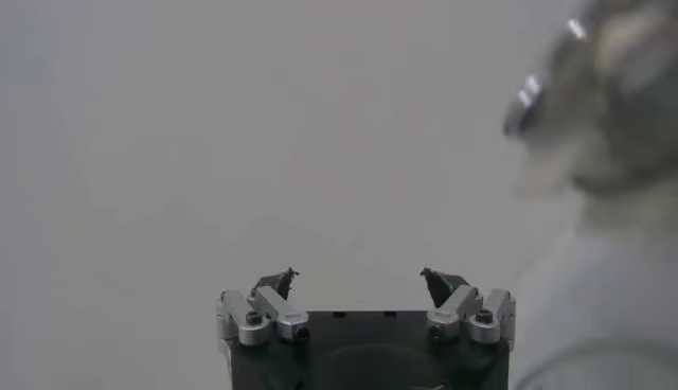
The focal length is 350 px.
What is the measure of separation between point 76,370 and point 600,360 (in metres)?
0.775

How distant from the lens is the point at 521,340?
47.0cm

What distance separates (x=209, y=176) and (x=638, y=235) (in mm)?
587

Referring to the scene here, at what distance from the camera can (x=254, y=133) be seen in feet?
1.833

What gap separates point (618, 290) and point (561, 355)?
0.309 ft

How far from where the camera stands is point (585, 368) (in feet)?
1.160

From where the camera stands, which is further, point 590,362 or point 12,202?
point 12,202

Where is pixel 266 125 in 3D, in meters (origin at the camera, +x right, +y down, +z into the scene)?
(-0.119, -0.113, 0.557)

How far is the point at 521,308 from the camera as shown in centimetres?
51.3

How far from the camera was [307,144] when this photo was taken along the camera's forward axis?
0.557 meters

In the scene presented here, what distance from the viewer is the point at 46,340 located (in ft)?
1.961

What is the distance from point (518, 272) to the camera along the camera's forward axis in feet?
1.856

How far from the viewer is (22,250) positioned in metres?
0.590

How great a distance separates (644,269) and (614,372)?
0.114 metres

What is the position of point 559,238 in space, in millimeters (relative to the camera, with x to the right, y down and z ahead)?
(330, 64, 521)

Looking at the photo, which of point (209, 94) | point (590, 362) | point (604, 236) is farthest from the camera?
point (209, 94)

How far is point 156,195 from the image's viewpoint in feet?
1.885

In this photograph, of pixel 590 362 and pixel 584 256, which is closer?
pixel 590 362

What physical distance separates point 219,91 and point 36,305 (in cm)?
49.3

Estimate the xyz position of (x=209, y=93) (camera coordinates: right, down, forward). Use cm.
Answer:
(-21.0, -16.4, 55.4)

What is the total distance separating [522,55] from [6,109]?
2.711 ft

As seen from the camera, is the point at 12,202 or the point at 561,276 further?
the point at 12,202

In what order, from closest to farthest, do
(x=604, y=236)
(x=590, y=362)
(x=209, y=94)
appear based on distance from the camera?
(x=590, y=362)
(x=604, y=236)
(x=209, y=94)
